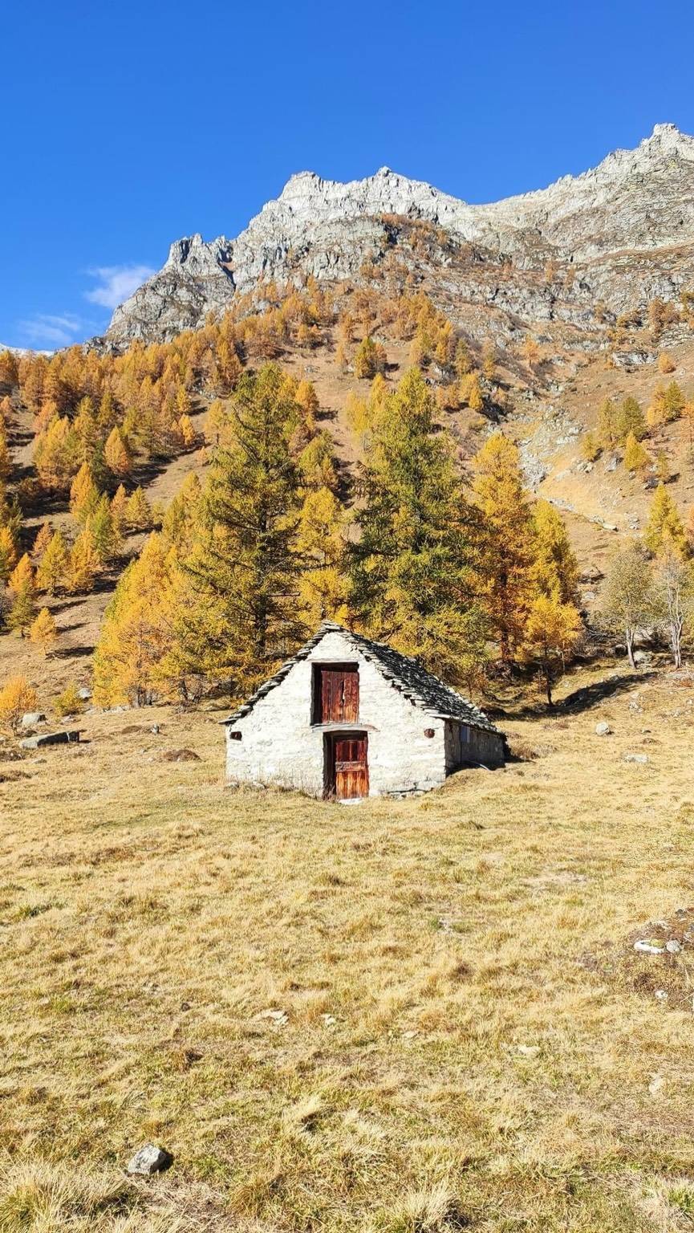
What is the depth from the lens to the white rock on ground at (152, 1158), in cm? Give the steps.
Edges: (126, 1172), (170, 1154)
Actual size parallel to the image plane ≈ 36.7 cm
Apparent size = √((170 − 126)² + (1172 − 1154)²) = 48 px
Focal length ≈ 600 px
Distance = focal length × actual size ÷ apparent size = 600 × 36.7 ÷ 48 = 458.8 cm
